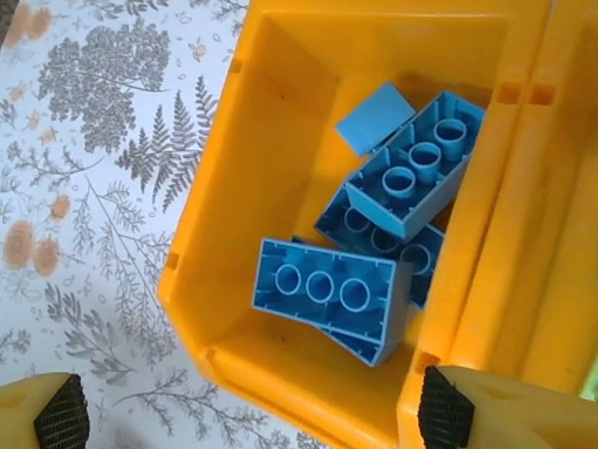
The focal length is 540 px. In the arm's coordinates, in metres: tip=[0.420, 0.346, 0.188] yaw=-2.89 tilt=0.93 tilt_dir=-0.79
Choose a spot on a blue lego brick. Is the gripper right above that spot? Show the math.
Blue lego brick: at (384, 111)
Spot straight below the gripper: (417, 381)
Offset right in the image ~ -0.014 m
Offset up in the image ~ 0.112 m
Image right, in the arm's axes = (cos(yaw), sin(yaw)) = (cos(-2.89), sin(-2.89)) = (-0.969, -0.249)
Image up, in the arm's axes = (-sin(yaw), cos(yaw)) = (0.249, -0.969)
Move = offset right * image right + offset up * image up = -0.014 * (-0.969, -0.249) + 0.112 * (0.249, -0.969) = (0.041, -0.105) m
Goal = tip + move = (0.420, 0.346) + (0.041, -0.105) = (0.461, 0.241) m
Length of the move = sqrt(0.041**2 + (-0.105)**2) = 0.113 m
Lined up (within 0.02 m)? 0.113 >= 0.02, so no
